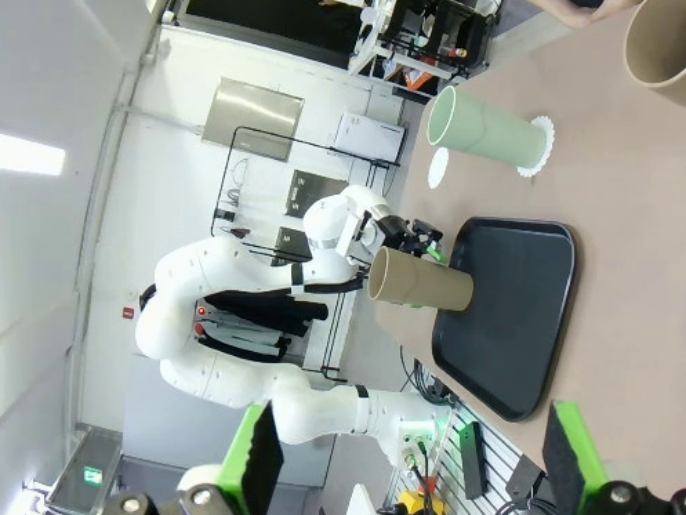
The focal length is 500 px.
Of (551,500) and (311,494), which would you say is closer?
(551,500)

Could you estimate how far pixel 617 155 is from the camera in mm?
510

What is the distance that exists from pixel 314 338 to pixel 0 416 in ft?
9.655

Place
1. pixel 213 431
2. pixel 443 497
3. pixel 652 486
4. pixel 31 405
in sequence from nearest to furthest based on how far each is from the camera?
pixel 652 486, pixel 443 497, pixel 31 405, pixel 213 431

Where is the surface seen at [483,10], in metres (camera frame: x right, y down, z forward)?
(0.943, -1.727, 3.038)

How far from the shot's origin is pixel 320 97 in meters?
4.537

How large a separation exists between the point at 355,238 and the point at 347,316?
12.985 ft

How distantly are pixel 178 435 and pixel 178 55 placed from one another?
355.7cm

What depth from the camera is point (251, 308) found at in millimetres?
4322

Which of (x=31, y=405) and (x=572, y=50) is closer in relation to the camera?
(x=572, y=50)

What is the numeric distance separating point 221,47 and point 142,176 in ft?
4.664

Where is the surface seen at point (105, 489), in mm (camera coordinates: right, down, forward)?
(-2238, 2099, 3855)

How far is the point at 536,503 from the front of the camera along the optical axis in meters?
0.664

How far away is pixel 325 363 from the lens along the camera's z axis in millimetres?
4781

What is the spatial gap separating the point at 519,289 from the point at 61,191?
12.054 ft

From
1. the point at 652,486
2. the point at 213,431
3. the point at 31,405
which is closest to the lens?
the point at 652,486

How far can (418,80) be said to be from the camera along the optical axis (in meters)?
3.518

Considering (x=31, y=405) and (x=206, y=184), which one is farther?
(x=206, y=184)

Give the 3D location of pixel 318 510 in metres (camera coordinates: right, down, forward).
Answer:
(-0.294, 2.581, 4.618)

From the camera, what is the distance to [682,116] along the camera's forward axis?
0.412 metres

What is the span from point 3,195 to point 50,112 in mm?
705

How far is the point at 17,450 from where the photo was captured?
307.9 centimetres

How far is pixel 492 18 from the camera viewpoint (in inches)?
117.96
